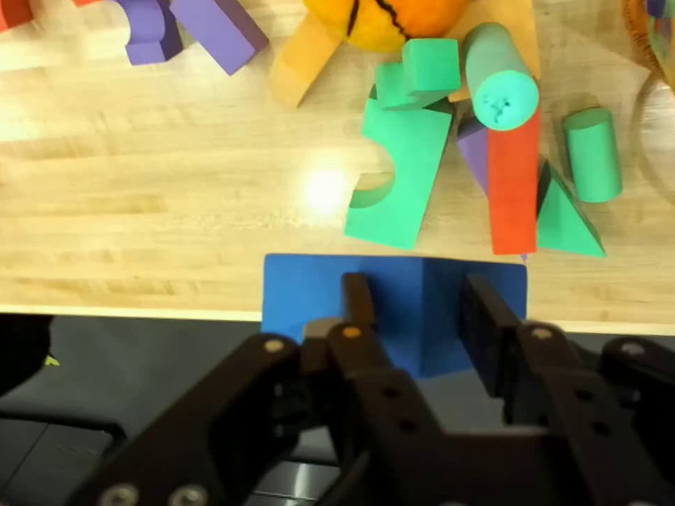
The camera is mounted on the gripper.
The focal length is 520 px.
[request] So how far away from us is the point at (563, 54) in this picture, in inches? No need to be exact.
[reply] approx. 17 in
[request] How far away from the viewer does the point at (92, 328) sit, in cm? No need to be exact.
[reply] approx. 243 cm
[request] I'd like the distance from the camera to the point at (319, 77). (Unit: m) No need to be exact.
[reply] approx. 0.48 m
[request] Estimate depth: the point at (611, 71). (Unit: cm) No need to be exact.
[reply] approx. 43 cm
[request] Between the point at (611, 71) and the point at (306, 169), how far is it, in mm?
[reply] approx. 287 mm
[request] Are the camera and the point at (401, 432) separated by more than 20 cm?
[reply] nope
